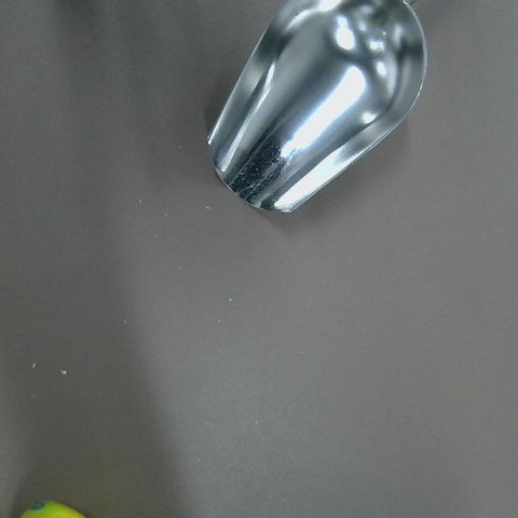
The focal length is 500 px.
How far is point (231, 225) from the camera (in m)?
0.334
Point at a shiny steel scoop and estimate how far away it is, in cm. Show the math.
Location: (319, 103)
Opposite edges: (252, 53), (385, 137)
Span in the image = sqrt((385 - 252)**2 + (137 - 53)**2) = 157 px
Physical span ~ 9.6 cm
Depth = focal length * physical span / span in the image = 500 * 9.6 / 157 = 30.6 cm
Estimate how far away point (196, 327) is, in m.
0.336
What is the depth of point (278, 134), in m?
0.314
